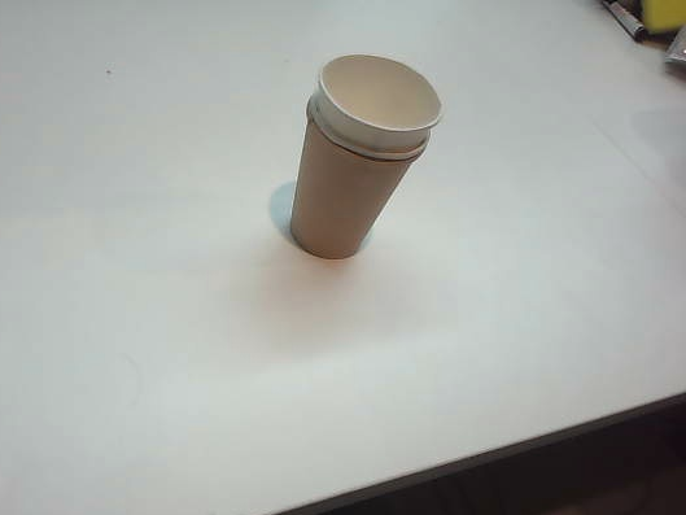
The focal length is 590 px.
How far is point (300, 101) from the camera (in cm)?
51.3
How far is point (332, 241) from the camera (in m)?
0.391
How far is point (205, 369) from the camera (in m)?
0.332
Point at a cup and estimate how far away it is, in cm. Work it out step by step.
Position in the image: (341, 162)
Endpoints: (303, 248), (396, 62)
Apparent span = √((396 − 303)² + (248 − 62)²) = 208 px
Physical span ≈ 12.7 cm
Depth = focal length × physical span / apparent span = 590 × 12.7 / 208 = 36.0 cm
